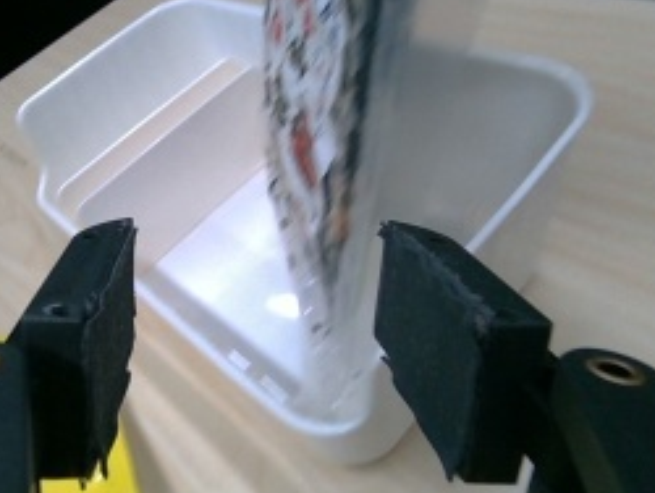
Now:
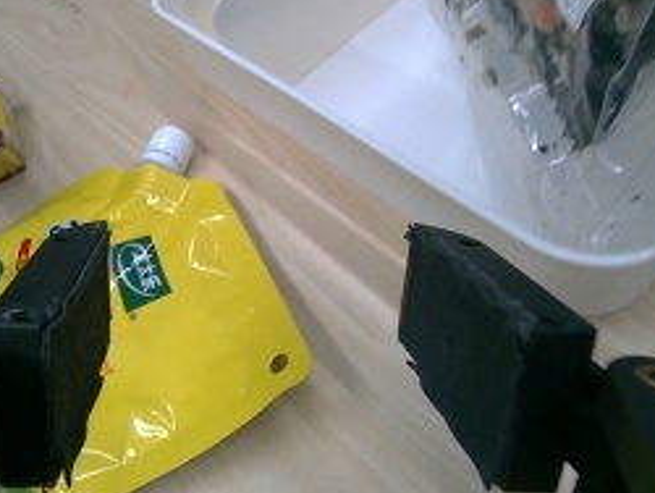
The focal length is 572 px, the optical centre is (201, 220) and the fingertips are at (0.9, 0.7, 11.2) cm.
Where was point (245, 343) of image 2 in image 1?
out of view
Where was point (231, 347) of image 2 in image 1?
out of view
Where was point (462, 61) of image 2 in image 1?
[281, 242]
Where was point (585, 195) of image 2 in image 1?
[334, 368]
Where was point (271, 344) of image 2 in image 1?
out of view
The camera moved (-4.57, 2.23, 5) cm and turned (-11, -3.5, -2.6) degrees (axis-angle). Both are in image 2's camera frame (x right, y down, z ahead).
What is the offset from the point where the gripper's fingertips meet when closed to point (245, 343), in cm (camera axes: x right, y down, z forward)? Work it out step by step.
Match in image 1: out of view, so can't triangulate
Depth ≈ 19.0 cm
Right of the camera = (x - centre x) * depth / focal length = (245 - 201) * 19.0 / 572 = 1.5 cm
Down from the camera = (y - centre y) * depth / focal length = (343 - 220) * 19.0 / 572 = 4.1 cm
From the fingertips = (right, down, depth) - fingertips = (1.5, 4.1, 19.0) - (0.9, 0.7, 11.2) = (0.6, 3.4, 7.8) cm
Between the fingers? no
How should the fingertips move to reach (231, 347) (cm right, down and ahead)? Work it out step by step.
Match in image 1: out of view, so can't triangulate
Depth ≈ 19.2 cm
Right of the camera = (x - centre x) * depth / focal length = (231 - 201) * 19.2 / 572 = 1.0 cm
Down from the camera = (y - centre y) * depth / focal length = (347 - 220) * 19.2 / 572 = 4.3 cm
From the fingertips = (right, down, depth) - fingertips = (1.0, 4.3, 19.2) - (0.9, 0.7, 11.2) = (0.1, 3.6, 8.0) cm
Between the fingers? no
